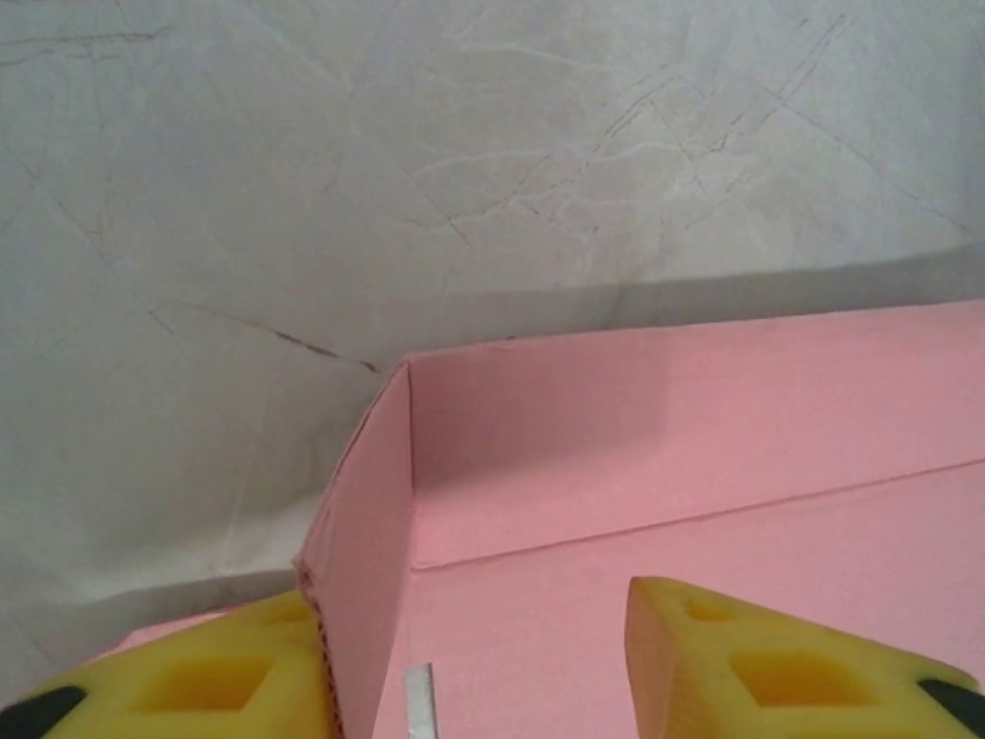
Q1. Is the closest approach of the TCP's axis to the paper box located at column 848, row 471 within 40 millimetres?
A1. No

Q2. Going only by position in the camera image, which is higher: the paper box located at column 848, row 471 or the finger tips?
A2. The paper box located at column 848, row 471

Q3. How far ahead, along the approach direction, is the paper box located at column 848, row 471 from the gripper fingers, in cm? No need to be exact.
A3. 5 centimetres

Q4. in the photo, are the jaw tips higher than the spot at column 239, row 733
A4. Yes

